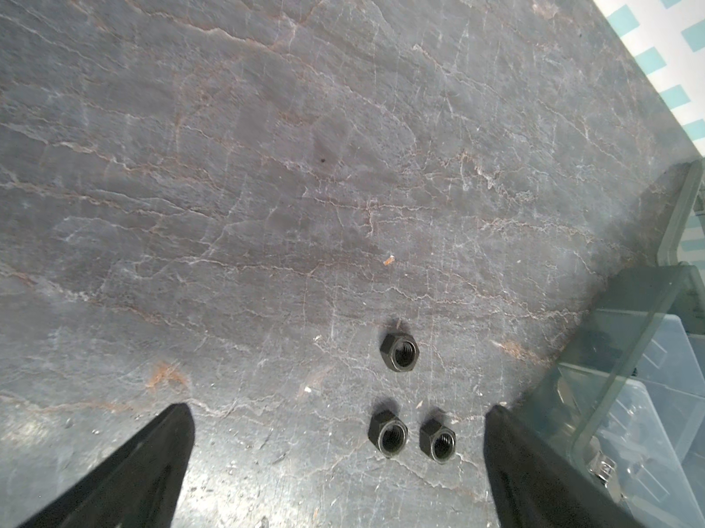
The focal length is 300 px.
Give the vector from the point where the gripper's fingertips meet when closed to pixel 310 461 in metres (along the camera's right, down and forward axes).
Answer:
(-0.018, 0.058, 0.074)

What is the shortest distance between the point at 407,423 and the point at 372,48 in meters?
0.23

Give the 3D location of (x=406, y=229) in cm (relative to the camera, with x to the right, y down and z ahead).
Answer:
(3.6, -2.2, 20.4)

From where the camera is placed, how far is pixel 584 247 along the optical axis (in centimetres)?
28.5

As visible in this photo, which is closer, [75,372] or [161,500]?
[161,500]

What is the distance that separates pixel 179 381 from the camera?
0.14 meters

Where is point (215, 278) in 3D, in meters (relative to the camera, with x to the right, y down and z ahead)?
(-0.073, 0.007, 0.152)

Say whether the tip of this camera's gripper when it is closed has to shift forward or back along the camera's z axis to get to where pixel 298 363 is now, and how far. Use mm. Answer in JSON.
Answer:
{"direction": "forward", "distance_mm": 73}

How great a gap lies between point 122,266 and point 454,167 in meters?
0.22

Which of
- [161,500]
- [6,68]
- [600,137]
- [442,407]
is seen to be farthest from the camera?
[600,137]

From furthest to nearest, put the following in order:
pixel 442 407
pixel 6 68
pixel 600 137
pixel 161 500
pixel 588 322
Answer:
1. pixel 600 137
2. pixel 588 322
3. pixel 442 407
4. pixel 6 68
5. pixel 161 500

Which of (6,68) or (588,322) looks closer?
(6,68)

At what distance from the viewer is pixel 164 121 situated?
14.4cm

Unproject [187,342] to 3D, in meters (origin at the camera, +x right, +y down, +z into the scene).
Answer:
(-0.084, 0.037, 0.145)

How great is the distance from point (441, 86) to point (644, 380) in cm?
28.4

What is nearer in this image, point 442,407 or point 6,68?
point 6,68

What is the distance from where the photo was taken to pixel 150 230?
14.0 centimetres

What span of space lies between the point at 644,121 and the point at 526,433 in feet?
1.36

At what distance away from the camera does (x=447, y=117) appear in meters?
0.22

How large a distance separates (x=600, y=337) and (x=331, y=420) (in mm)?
225

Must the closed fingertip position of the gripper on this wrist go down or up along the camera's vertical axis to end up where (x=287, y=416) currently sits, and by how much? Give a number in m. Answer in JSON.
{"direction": "down", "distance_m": 0.032}

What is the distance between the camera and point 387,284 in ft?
0.64

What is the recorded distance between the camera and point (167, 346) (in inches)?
5.58

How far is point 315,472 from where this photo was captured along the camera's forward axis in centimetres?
17.2

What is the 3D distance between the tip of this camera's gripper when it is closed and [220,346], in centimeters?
8.5

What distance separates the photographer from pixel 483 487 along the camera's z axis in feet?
0.74

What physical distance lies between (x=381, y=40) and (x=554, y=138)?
0.18 meters
